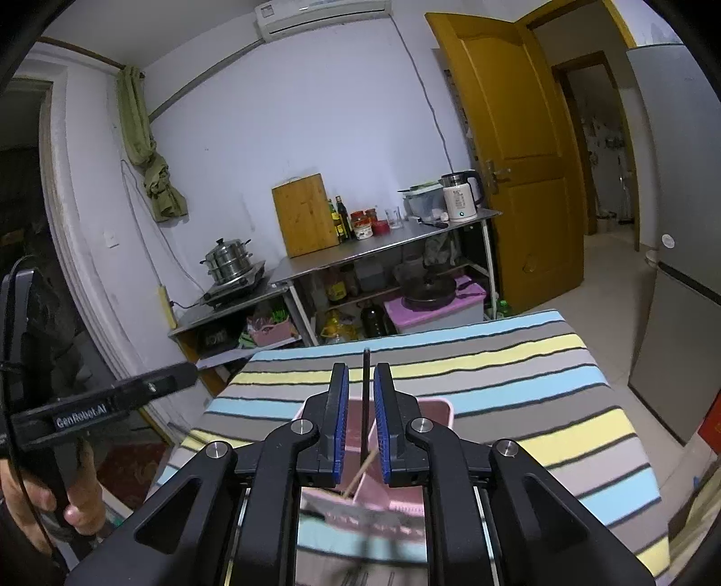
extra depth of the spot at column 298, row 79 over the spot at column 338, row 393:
113.5 centimetres
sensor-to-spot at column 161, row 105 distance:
109.3 centimetres
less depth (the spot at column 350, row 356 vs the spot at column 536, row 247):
The spot at column 350, row 356
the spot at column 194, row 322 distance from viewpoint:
123.2 centimetres
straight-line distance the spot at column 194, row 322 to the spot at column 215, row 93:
140.4 centimetres
